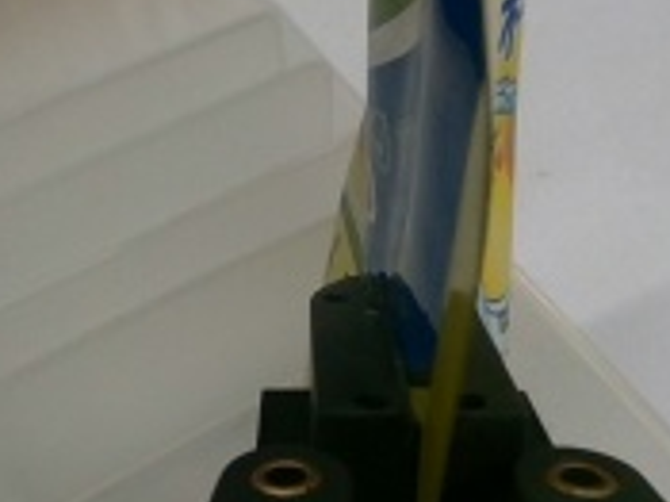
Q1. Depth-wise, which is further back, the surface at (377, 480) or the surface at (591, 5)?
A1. The surface at (591, 5) is the farther one.

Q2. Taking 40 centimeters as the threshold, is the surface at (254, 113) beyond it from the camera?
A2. No.

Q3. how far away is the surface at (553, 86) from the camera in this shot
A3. I'd estimate 30.8 centimeters.

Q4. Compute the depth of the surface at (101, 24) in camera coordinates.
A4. 24.3 centimeters, roughly.

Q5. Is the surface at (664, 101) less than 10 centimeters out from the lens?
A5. No.

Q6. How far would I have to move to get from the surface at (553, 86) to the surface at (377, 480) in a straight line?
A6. I get 25.4 centimeters.

